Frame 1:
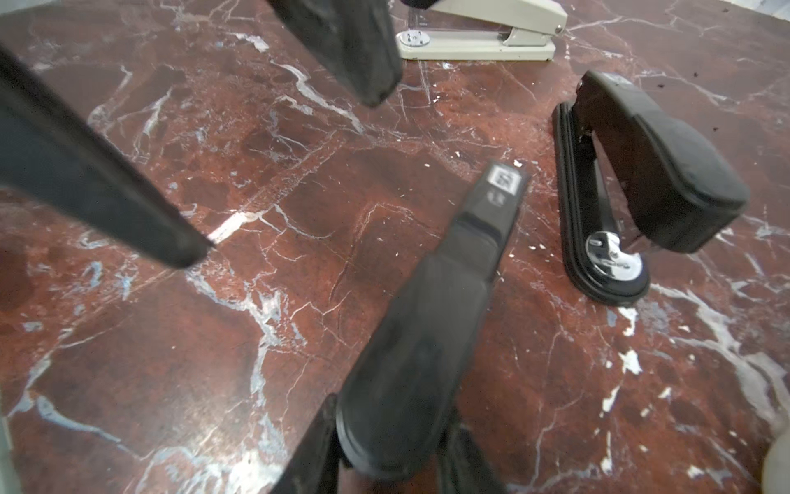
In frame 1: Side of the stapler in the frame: right.
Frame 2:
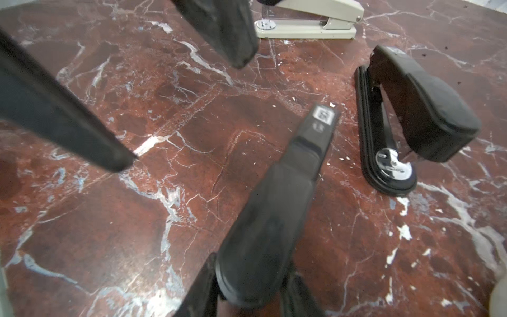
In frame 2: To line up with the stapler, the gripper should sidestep right.
